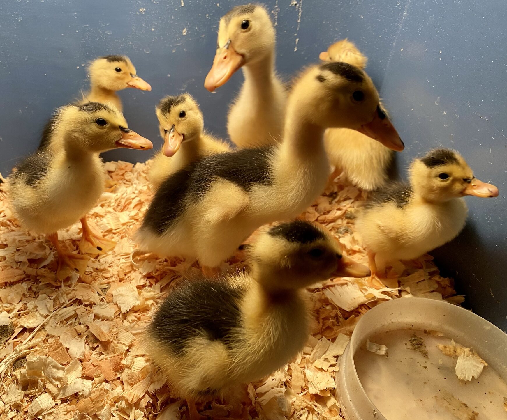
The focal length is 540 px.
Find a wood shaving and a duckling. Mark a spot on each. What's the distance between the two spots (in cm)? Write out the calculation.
Wood shaving: at (464, 361), depth ≈ 28.5 cm
Duckling: at (263, 172), depth ≈ 27.5 cm
Difference across the image ≈ 14.6 cm
Depth difference = 28.5 - 27.5 = 1.0 cm
Distance = √(difference across the image² + depth difference²) = √(14.6² + 1.0²) = 14.6 cm
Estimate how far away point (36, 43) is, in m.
0.335
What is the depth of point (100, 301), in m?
0.304
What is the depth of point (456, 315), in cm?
28.9
